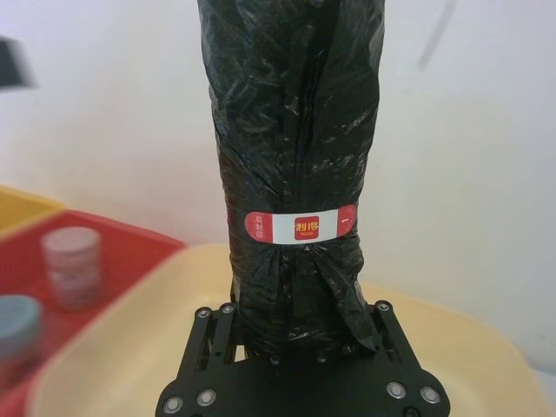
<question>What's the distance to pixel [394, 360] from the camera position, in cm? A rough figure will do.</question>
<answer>The camera is 13 centimetres from pixel [394, 360].</answer>
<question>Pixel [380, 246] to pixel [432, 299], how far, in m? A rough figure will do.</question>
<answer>I'd say 0.09 metres.</answer>
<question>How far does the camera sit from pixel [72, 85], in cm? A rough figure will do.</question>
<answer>About 44 centimetres from the camera.</answer>
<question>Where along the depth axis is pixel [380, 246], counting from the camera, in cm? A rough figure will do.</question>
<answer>It's about 41 centimetres away.</answer>
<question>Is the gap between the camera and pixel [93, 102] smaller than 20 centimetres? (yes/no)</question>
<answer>No.</answer>
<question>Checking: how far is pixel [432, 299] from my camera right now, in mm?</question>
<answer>It's about 415 millimetres away.</answer>
